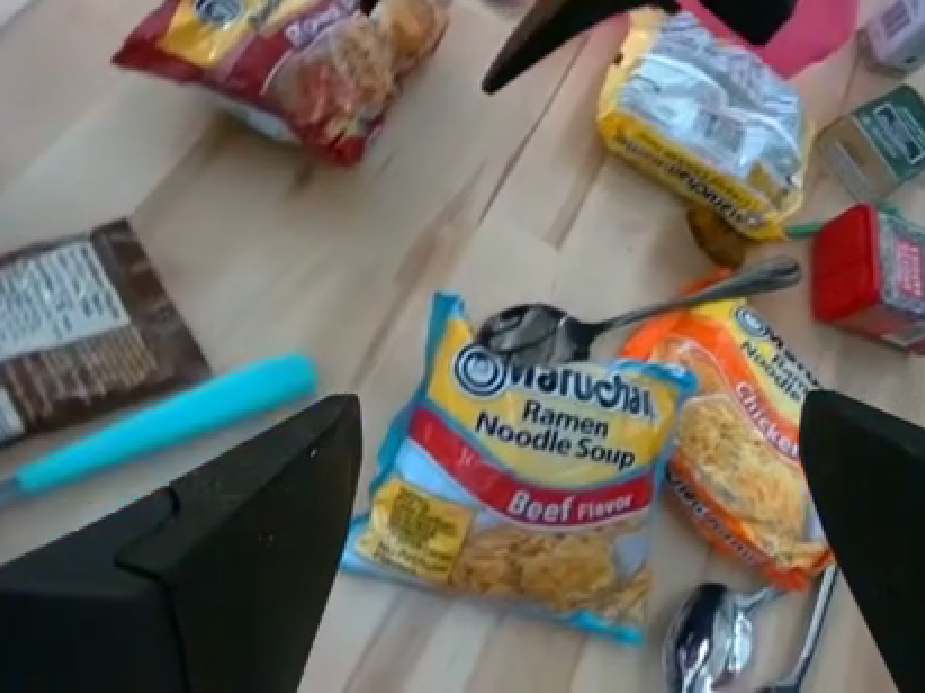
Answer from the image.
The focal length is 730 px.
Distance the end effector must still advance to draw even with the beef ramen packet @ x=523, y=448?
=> Around 14.1cm
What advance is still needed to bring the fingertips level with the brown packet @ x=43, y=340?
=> Around 15.2cm
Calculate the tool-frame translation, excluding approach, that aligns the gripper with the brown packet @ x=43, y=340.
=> 18.8cm left / 5.4cm down
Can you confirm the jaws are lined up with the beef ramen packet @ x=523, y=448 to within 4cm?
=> No
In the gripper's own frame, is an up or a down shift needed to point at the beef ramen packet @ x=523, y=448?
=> Down
